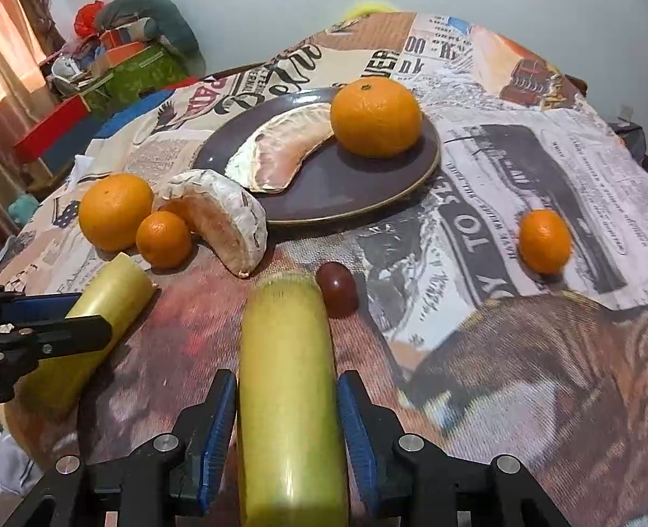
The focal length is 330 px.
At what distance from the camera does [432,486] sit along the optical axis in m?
0.058

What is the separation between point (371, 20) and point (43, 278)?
65.4 centimetres

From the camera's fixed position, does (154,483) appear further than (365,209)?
No

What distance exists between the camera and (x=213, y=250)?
20.1cm

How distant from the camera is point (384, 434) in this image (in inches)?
3.13

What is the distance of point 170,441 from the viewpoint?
0.068m

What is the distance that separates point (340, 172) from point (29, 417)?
272 millimetres

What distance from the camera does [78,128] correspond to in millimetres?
832

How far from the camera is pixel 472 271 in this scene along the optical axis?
161mm

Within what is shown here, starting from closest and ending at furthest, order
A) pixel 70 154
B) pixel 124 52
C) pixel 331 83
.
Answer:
pixel 331 83, pixel 70 154, pixel 124 52

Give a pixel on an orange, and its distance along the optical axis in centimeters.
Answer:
(374,116), 20.4 centimeters

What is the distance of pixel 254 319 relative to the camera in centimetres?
12.8

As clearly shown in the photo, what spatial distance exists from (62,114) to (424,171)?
3.786ft

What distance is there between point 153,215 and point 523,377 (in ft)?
0.722

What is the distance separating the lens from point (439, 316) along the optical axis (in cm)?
14.7

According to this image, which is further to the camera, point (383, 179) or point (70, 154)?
point (70, 154)

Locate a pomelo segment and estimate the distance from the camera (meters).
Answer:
[283,154], 0.238 meters

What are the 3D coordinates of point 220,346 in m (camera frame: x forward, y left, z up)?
(0.152, 0.050, -0.040)

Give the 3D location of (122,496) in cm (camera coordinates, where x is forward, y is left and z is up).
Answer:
(4.8, 4.1, -4.8)

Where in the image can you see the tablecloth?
(535,374)
